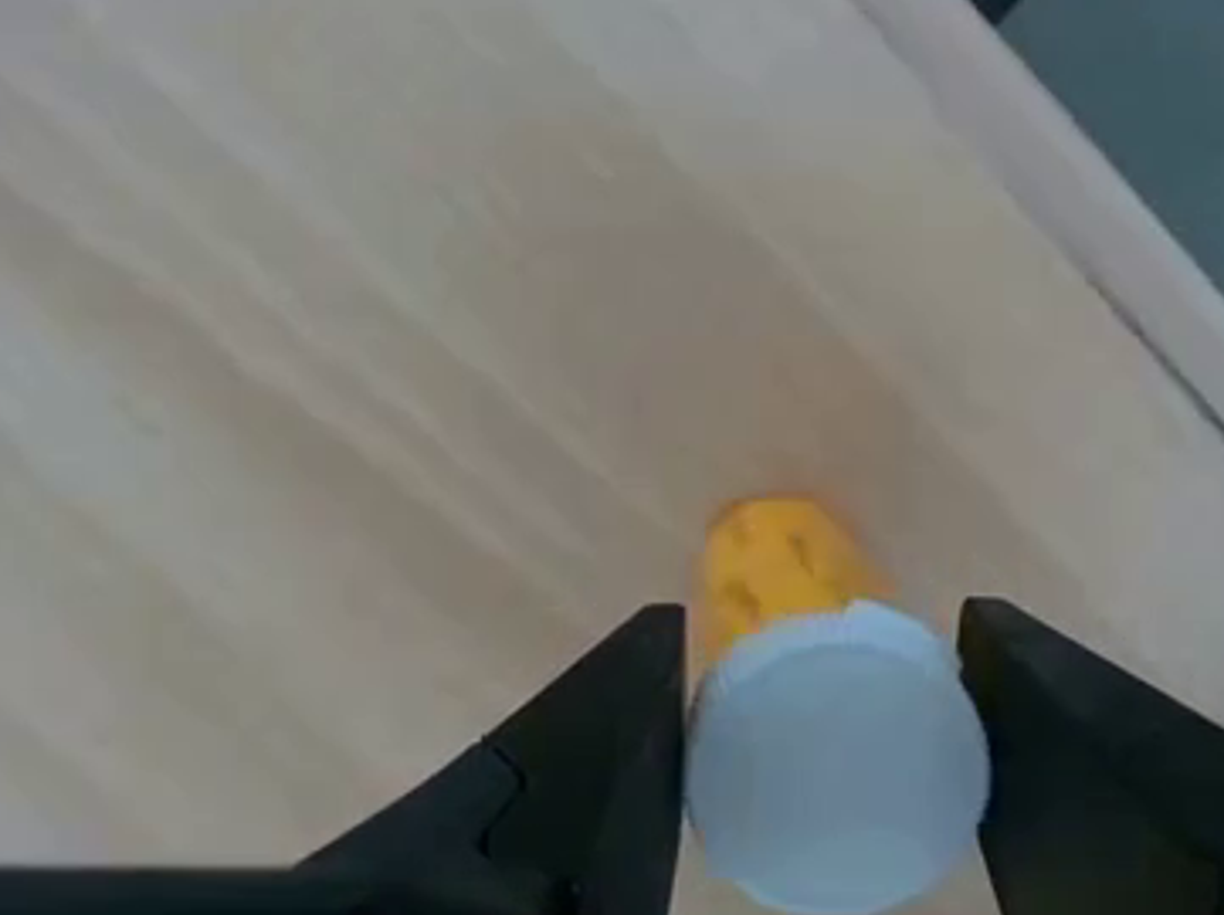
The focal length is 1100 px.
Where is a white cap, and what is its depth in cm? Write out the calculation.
Position in the image: (835, 781)
Opposite edges: (686, 803), (983, 729)
Span in the image = √((983 − 686)² + (803 − 729)²) = 306 px
Real span ≈ 2.5 cm
Depth = focal length × real span ÷ span in the image = 1100 × 2.5 ÷ 306 = 9.0 cm
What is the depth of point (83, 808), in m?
0.152
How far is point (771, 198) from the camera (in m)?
0.137
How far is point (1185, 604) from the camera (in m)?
0.150
